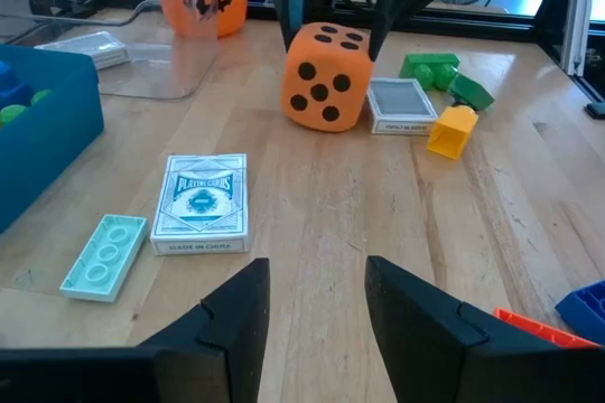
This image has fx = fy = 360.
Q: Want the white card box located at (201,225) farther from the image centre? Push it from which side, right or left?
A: right
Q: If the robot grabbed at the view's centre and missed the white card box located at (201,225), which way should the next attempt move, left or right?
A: left
